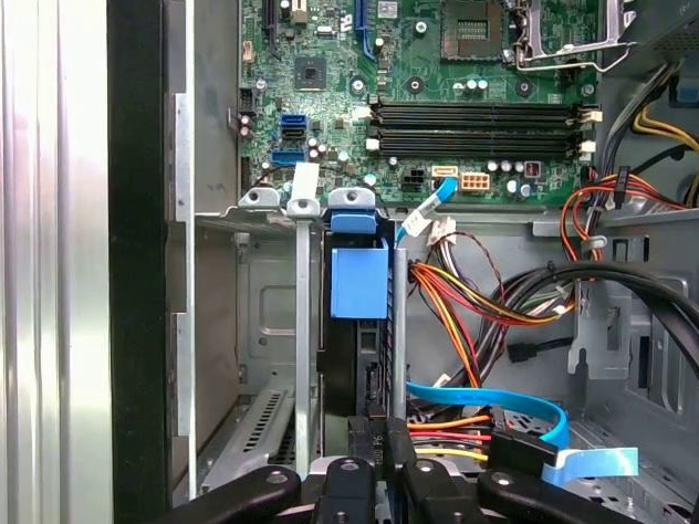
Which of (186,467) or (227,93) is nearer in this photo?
(186,467)

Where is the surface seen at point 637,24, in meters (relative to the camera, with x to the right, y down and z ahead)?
(0.181, -0.149, 0.274)

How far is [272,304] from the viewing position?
323 millimetres

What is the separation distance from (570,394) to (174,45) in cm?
33.4

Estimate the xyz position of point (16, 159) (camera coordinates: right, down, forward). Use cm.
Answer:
(-24.9, -7.6, 32.4)

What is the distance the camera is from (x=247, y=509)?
9.7 centimetres

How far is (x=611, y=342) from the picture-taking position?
0.871 ft

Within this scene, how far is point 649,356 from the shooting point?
31.0cm

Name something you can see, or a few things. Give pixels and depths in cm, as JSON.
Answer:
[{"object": "disk", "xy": [357, 329], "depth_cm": 17.0}]

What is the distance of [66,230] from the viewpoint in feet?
1.07

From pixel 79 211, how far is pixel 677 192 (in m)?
0.44

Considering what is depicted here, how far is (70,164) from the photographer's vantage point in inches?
12.77

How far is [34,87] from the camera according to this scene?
0.32 meters

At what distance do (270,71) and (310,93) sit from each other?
0.03 m

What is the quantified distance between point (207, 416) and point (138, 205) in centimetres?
13.0

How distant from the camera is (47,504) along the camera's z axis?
0.33 meters

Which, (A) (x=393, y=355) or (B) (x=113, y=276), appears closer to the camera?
(B) (x=113, y=276)

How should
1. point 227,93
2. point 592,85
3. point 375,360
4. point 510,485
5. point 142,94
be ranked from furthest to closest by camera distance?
point 592,85, point 227,93, point 375,360, point 142,94, point 510,485
